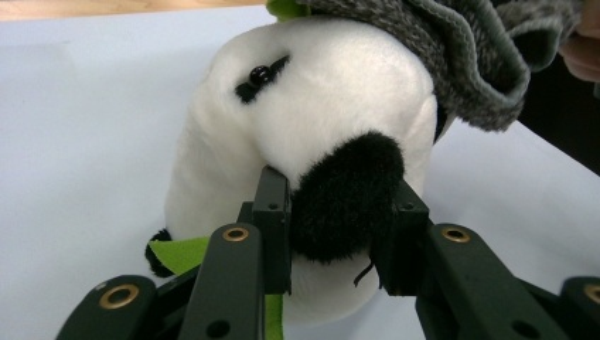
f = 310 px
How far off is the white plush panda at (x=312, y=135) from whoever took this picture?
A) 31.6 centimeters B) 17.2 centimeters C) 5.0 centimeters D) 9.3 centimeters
D

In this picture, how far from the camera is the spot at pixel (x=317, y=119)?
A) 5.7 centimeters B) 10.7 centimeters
B

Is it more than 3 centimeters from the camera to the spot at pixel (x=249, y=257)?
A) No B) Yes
B

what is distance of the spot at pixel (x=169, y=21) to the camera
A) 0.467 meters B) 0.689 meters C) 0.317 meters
C

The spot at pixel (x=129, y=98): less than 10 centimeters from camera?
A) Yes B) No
B

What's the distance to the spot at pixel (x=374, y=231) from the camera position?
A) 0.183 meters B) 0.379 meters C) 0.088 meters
C

